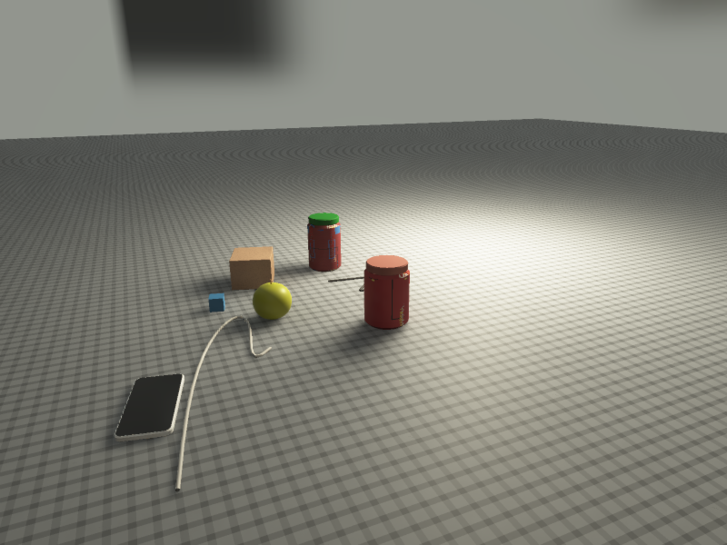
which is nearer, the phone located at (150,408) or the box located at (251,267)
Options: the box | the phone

the phone

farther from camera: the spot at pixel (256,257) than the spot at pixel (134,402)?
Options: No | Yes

Yes

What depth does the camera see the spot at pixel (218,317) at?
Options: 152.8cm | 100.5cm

100.5cm

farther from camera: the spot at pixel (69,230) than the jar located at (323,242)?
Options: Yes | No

Yes

